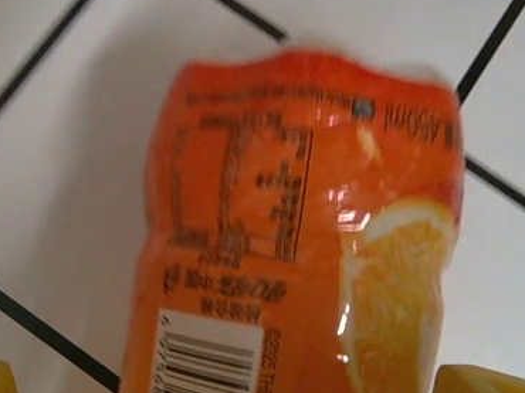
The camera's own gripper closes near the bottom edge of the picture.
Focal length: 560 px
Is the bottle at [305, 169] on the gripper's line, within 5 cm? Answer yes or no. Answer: yes
